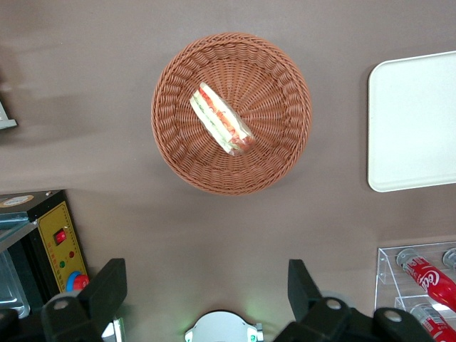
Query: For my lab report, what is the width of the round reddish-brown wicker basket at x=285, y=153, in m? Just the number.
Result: 0.289
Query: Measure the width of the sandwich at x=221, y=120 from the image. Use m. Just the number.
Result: 0.054
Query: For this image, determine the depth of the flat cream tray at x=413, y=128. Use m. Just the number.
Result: 0.558
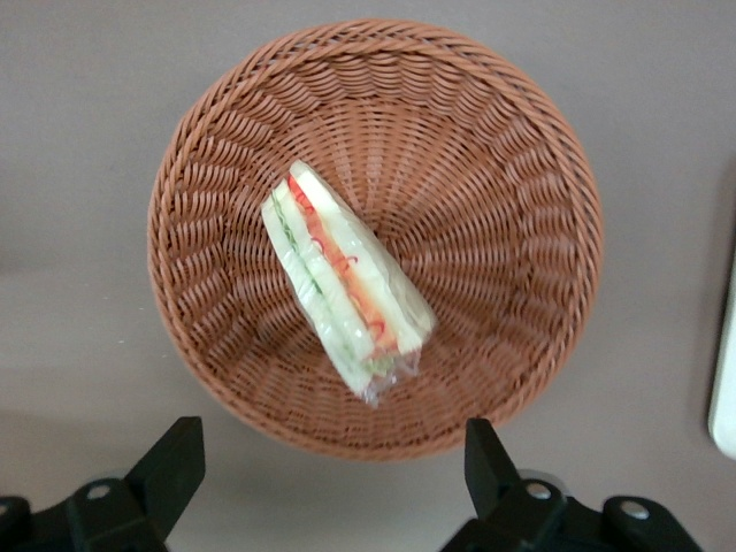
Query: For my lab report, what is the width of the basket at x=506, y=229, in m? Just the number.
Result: 0.290
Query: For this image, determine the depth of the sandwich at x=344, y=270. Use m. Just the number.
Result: 0.249
